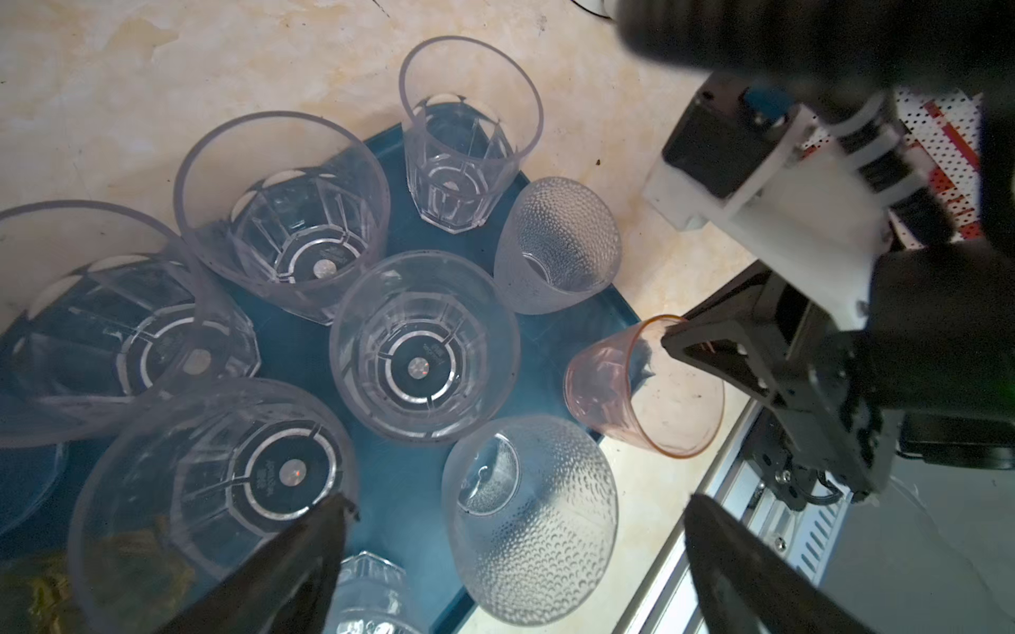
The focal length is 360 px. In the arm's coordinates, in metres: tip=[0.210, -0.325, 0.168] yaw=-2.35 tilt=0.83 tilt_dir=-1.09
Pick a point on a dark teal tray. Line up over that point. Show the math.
Dark teal tray: pixel (406, 511)
Spot straight below the gripper: (439, 469)
Gap right in the image ~ -0.019 m
Gap up in the image ~ -0.023 m
Image right, in the arm's axes = (cos(yaw), sin(yaw)) = (cos(-2.35), sin(-2.35)) = (-0.703, -0.711)
Image up, in the arm's axes = (-sin(yaw), cos(yaw)) = (0.711, -0.703)
Move = gap right * image right + gap up * image up = -0.019 * (-0.703, -0.711) + (-0.023) * (0.711, -0.703) = (-0.003, 0.030) m
Target = tip + move = (0.210, -0.325) + (-0.003, 0.030) = (0.207, -0.295) m
Length of the move = sqrt((-0.003)**2 + 0.030**2) = 0.030 m
Lined up before the move (within 0.02 m)? 0.030 >= 0.02, so no
